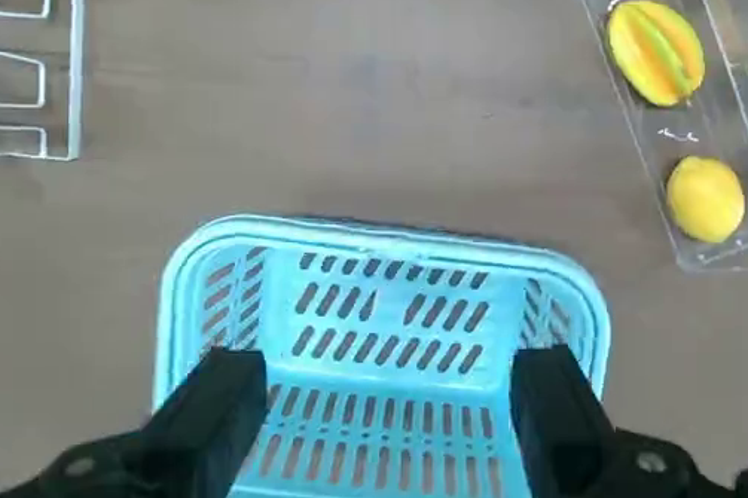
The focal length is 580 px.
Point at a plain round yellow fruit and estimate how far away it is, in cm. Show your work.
Pixel: (704, 189)
Edge pixels: (705, 158), (705, 241)
Apparent size = 241 − 158 = 83 px
Physical size ≈ 7.9 cm
Depth = focal length × physical size ÷ apparent size = 580 × 7.9 ÷ 83 = 55.2 cm
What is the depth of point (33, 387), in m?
0.601
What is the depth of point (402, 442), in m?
0.515
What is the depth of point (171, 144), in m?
0.570
